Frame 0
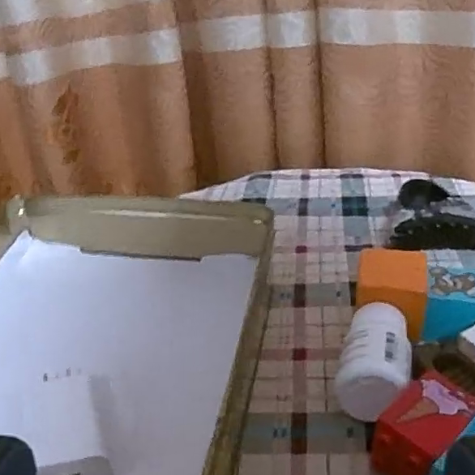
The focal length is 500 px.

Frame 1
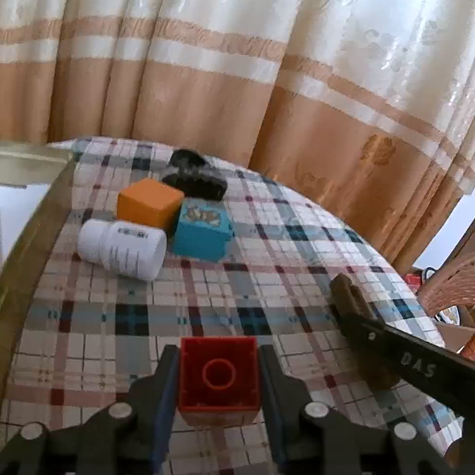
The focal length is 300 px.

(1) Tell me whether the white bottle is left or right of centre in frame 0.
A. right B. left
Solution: A
